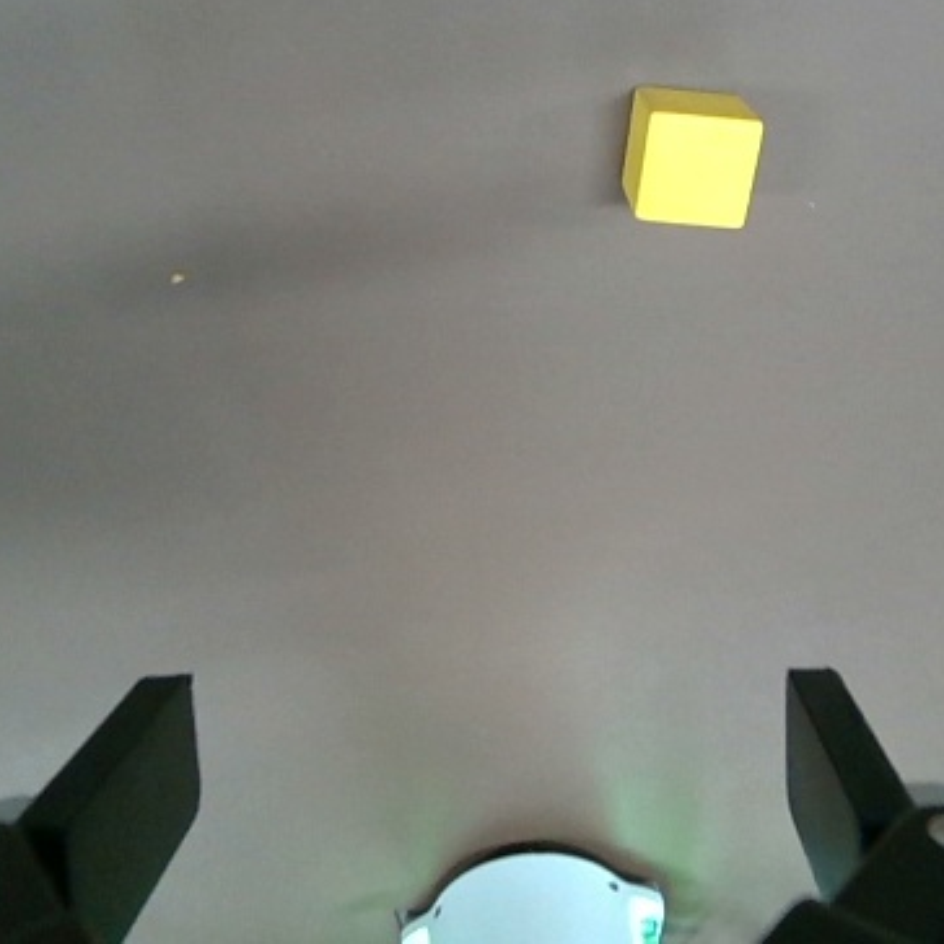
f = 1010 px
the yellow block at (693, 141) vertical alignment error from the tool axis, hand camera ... 10.7 centimeters up
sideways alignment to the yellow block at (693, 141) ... 7.2 centimeters to the right
